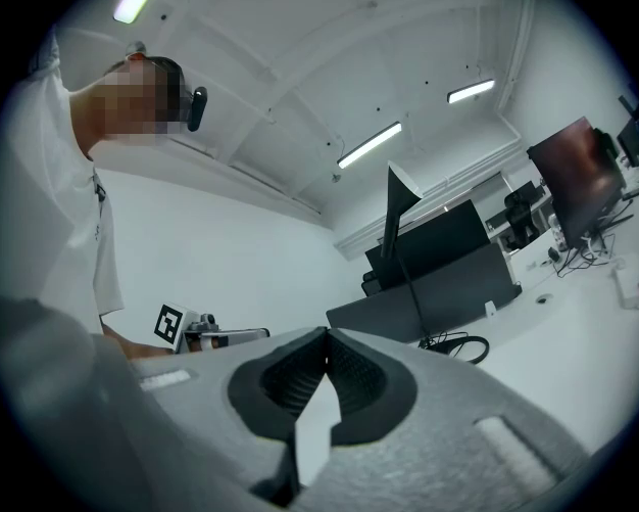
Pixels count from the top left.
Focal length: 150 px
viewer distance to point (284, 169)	2.73 meters
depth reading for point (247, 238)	1.75 meters
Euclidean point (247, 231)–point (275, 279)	0.68 meters
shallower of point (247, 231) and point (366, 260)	point (247, 231)
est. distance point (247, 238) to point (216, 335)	1.74 meters
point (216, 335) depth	0.19 meters
